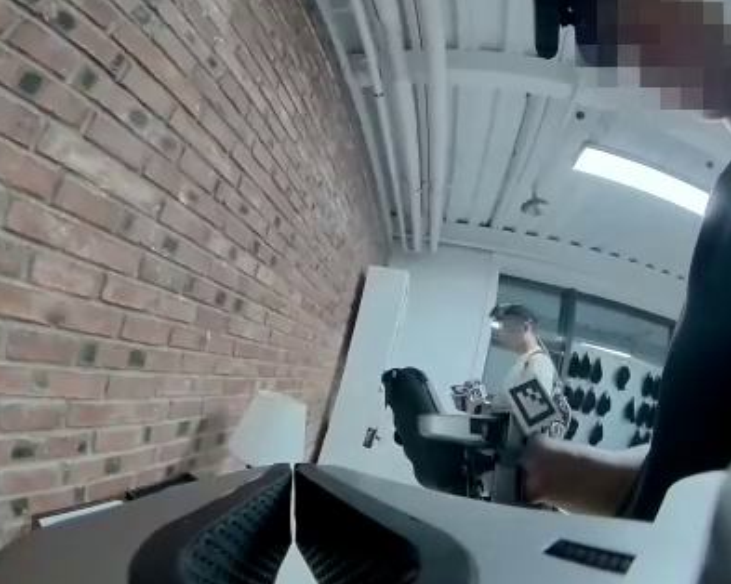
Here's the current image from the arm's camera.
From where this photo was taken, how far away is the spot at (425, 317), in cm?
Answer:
290
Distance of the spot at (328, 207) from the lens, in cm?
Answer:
128
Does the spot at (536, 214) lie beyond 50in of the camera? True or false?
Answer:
true
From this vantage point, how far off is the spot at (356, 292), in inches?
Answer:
79
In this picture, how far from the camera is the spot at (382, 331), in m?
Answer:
1.84
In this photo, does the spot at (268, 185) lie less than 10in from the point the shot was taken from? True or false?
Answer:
false
